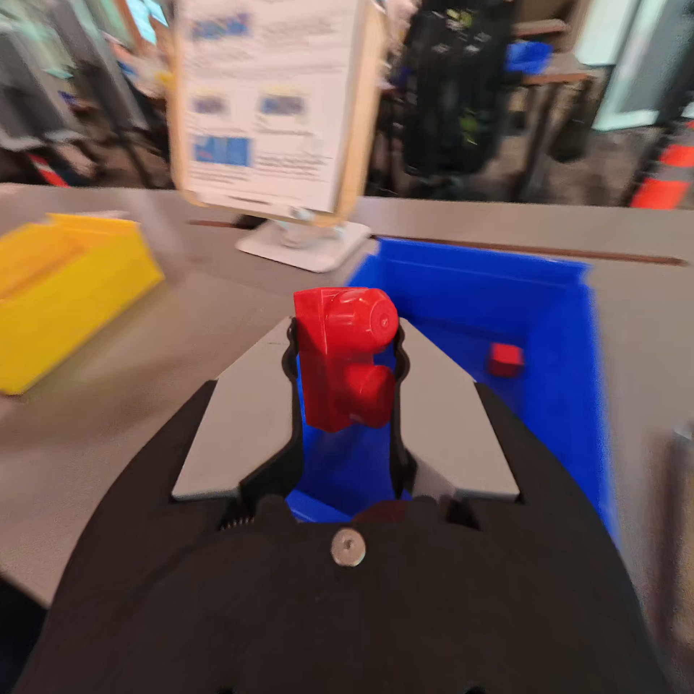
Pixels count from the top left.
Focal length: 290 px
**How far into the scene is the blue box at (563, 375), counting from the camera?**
~239 mm

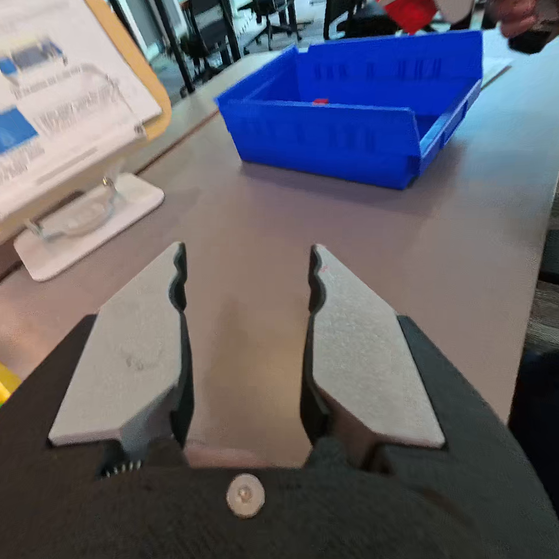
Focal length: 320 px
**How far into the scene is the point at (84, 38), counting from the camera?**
~358 mm

